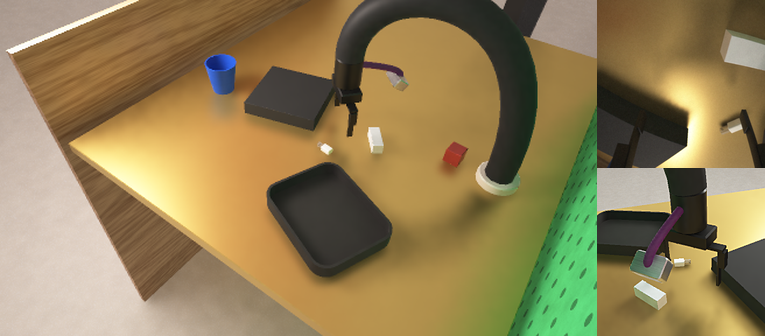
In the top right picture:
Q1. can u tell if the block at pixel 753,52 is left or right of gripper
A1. Right

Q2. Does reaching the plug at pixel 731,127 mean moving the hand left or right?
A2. Right

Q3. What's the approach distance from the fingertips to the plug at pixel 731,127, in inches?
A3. 0.7 inches

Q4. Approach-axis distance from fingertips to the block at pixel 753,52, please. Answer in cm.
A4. 0.8 centimetres

